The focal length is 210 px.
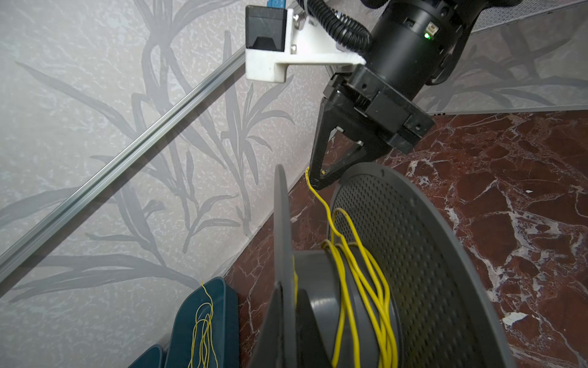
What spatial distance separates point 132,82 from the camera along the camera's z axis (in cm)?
45.6

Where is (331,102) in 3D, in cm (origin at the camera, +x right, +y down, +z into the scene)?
(3.0, -6.0, 16.4)

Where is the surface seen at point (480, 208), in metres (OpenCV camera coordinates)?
(0.338, 0.042, 0.372)

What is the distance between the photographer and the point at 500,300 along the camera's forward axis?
0.945 ft

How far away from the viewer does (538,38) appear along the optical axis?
41.0 centimetres

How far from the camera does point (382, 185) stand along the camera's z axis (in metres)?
0.13

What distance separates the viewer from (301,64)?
0.16m

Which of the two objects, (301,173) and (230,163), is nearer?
(230,163)

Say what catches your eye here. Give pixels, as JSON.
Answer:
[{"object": "yellow cable", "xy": [350, 254]}]

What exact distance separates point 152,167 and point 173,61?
245 mm

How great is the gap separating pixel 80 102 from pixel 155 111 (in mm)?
126

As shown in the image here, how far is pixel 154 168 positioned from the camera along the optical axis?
20.08 inches

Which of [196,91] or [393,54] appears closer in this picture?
[393,54]

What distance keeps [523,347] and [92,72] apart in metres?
0.81

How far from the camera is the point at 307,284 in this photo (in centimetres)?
12.1

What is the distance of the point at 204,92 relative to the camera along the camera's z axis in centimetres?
50.6

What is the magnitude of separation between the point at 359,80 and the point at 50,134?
57.8 centimetres

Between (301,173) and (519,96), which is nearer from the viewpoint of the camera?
(519,96)
